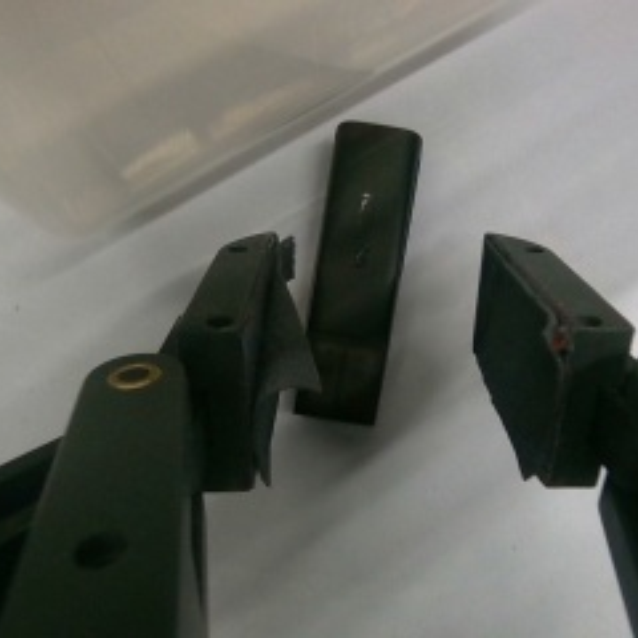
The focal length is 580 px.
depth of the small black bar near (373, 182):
11.0 centimetres
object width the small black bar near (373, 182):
1.5 centimetres
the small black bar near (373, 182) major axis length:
5.7 centimetres
